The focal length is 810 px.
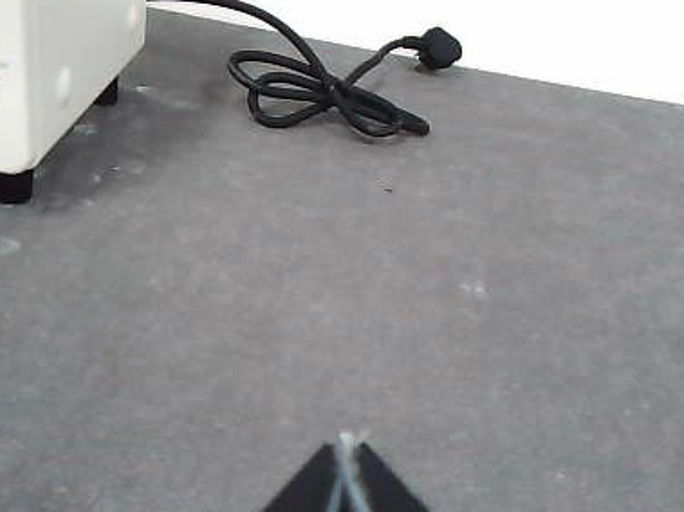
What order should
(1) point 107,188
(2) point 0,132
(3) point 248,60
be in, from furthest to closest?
(3) point 248,60, (1) point 107,188, (2) point 0,132

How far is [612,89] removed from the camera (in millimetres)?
756

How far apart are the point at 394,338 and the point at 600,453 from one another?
0.10 meters

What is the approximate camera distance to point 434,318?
0.39m

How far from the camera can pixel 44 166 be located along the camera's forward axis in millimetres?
446

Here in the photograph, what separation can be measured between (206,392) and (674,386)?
0.21m

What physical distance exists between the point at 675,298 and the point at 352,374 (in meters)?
0.21

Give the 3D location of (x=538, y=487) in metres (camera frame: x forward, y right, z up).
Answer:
(0.301, 0.074, -0.087)

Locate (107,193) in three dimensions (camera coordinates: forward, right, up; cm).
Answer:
(43.5, -12.4, 3.3)

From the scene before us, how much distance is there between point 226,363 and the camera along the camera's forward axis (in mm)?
331

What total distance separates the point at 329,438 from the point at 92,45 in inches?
10.21

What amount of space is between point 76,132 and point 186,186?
0.283ft

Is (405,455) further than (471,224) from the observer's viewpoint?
No

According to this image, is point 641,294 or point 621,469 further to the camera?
point 641,294

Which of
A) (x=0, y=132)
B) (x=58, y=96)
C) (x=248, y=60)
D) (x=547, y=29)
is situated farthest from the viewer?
(x=547, y=29)

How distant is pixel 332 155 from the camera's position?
53.3 cm

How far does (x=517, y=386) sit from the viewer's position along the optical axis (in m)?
0.35

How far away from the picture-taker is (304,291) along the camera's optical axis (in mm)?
387

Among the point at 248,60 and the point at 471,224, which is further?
the point at 248,60

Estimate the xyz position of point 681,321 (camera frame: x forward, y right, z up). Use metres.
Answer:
(0.426, 0.178, -0.035)

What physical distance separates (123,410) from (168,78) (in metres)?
0.36

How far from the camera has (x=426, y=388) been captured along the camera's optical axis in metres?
0.34

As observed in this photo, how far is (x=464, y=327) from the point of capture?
0.39 m
